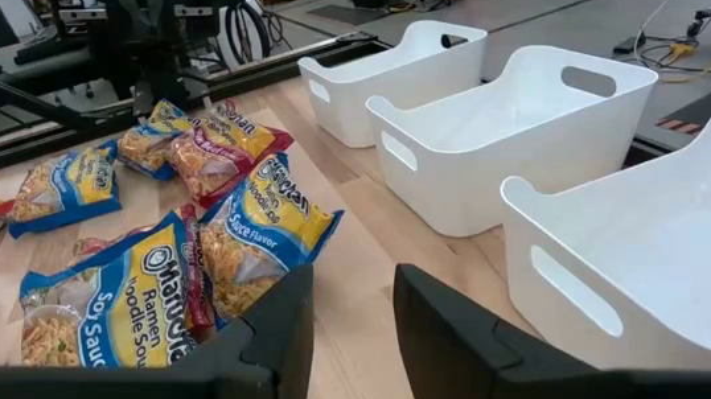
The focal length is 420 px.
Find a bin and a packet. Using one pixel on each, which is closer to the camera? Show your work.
Bin: at (542, 130), depth ≈ 29.7 cm
Packet: at (66, 194), depth ≈ 45.9 cm
Compare the depths: 29.7 < 45.9
Closer to the camera: bin
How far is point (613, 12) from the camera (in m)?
2.878
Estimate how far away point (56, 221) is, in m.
0.464
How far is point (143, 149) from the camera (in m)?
0.492
